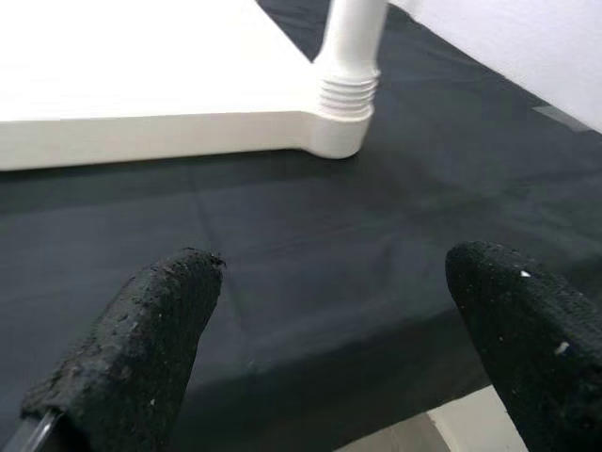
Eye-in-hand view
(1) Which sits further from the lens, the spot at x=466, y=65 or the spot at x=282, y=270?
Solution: spot at x=466, y=65
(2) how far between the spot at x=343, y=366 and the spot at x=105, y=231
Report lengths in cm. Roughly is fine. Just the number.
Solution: 16
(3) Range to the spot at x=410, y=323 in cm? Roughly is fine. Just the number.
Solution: 21
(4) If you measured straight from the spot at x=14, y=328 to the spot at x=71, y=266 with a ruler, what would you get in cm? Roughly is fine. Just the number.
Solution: 4
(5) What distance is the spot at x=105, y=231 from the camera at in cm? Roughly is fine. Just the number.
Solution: 23
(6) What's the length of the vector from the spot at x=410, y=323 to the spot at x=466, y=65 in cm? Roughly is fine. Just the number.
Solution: 50
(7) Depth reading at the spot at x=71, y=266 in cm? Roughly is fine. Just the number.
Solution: 21
